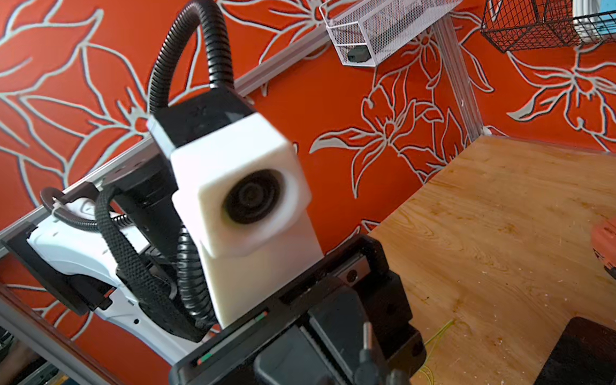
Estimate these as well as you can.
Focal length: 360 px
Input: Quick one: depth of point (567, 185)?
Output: 62.5cm.
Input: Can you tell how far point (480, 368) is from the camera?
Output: 47.5cm.
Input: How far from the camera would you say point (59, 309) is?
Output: 70.6cm.
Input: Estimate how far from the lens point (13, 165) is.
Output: 64.1cm.
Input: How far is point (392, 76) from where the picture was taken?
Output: 84.1cm.
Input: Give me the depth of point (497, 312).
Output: 51.8cm.
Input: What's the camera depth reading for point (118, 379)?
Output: 76.9cm.
